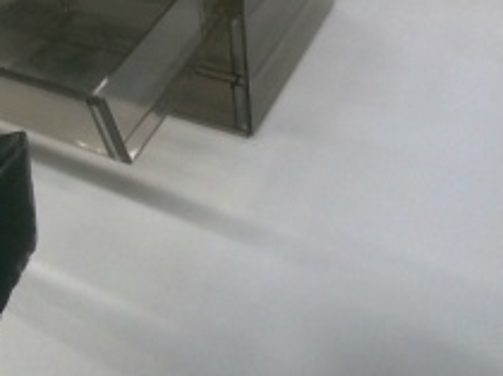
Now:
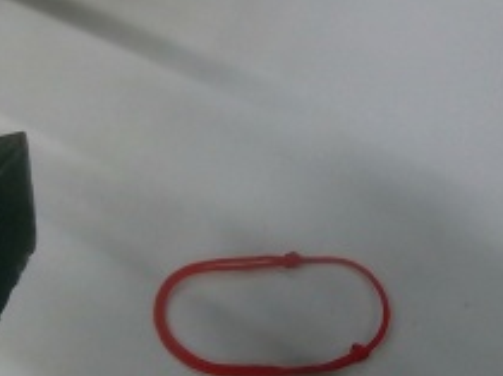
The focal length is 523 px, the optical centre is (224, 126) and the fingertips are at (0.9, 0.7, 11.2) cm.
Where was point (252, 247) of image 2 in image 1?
out of view
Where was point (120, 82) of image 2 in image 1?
[173, 245]
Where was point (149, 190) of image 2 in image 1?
[202, 339]
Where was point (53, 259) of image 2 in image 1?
out of view
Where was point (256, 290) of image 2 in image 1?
out of view
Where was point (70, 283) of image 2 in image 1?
out of view
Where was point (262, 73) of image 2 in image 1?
[291, 230]
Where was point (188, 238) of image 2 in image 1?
out of view
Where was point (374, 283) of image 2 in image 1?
out of view
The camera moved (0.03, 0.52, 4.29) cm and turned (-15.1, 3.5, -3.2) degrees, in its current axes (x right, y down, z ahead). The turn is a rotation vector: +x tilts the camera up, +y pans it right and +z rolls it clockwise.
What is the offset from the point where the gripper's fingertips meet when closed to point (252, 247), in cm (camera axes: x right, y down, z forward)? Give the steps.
In image 1: out of view, so can't triangulate
Depth ≈ 15.3 cm
Right of the camera = (x - centre x) * depth / focal length = (252 - 224) * 15.3 / 523 = 0.8 cm
Down from the camera = (y - centre y) * depth / focal length = (247 - 126) * 15.3 / 523 = 3.5 cm
From the fingertips = (right, down, depth) - fingertips = (0.8, 3.5, 15.3) - (0.9, 0.7, 11.2) = (-0.1, 2.8, 4.1) cm
Between the fingers? no
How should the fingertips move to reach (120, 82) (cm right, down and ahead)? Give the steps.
In image 1: (173, 245)
Lens distortion: small
Corrected for the turn = (173, 245) rotated by (15.1, -3.5, 3.2) degrees = (139, 102)
Disparity in y = 102 - 82 = 20 px
Pixels from centre = 102 - 126 = -24 px
Depth = (focal length * move down - pixels from centre * move ahead) / disparity = (523 * 0.52 - (-24) * 4.29) / 20 = (271.96 - (-102.96)) / 20 = 374.92 / 20 = 18.7 cm
Right of the camera = (x - centre x) * depth / focal length = (120 - 224) * 18.7 / 523 = -3.7 cm
Down from the camera = (y - centre y) * depth / focal length = (82 - 126) * 18.7 / 523 = -1.6 cm
From the fingertips = (right, down, depth) - fingertips = (-3.7, -1.6, 18.7) - (0.9, 0.7, 11.2) = (-4.6, -2.3, 7.5) cm
Between the fingers? no
